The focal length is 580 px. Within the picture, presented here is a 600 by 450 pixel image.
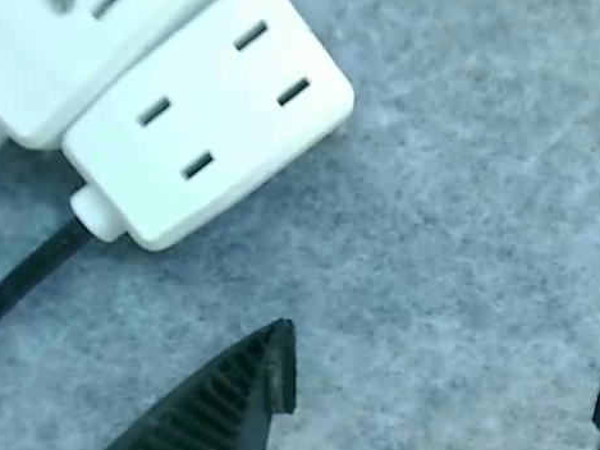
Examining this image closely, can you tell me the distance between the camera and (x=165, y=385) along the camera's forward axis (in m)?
0.12

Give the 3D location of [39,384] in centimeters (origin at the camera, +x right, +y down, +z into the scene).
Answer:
(-5.5, 3.4, 12.6)

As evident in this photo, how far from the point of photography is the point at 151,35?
102 mm

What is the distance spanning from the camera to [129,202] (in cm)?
10.6

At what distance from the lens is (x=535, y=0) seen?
115 millimetres

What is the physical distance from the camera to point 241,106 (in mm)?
102

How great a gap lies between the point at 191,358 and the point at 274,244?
3.0 centimetres

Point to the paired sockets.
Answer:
(211, 106)

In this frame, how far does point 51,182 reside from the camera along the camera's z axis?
12.3cm

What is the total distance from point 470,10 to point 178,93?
6.1 centimetres

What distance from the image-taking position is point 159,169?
4.11 inches

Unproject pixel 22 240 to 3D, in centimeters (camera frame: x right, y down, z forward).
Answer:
(-5.7, 0.3, 12.4)

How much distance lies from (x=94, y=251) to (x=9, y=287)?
1.7 cm

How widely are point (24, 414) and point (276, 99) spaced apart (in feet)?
0.28

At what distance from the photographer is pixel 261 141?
10.2cm
